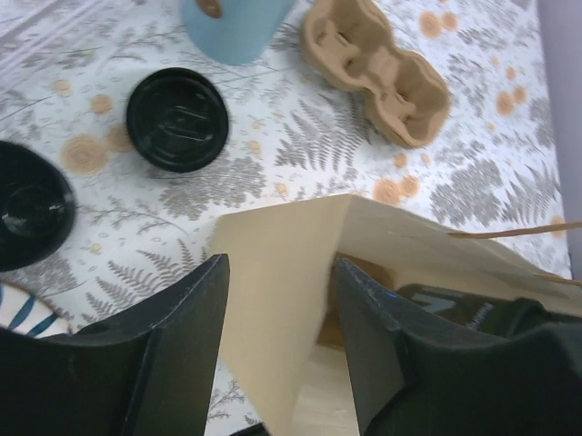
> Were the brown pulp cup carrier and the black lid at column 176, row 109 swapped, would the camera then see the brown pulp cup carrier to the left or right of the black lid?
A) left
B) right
A)
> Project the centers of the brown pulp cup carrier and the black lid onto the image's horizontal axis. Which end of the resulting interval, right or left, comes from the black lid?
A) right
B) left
B)
